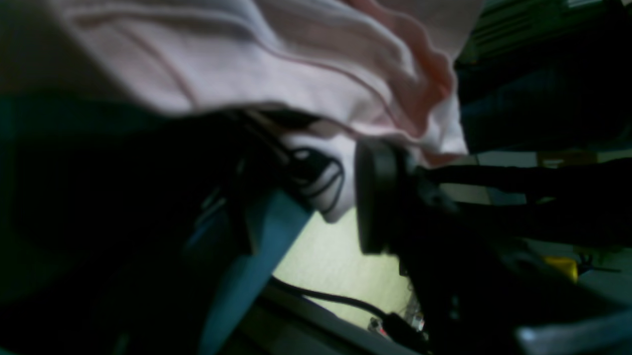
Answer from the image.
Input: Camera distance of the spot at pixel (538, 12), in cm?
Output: 57.4 cm
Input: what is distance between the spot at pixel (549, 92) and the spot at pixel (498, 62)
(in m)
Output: 0.154 m
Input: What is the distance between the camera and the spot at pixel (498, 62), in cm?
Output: 69.6 cm
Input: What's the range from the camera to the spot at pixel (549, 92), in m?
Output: 0.597 m
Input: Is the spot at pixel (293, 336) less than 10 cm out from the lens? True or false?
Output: false
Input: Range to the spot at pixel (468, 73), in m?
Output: 0.762 m
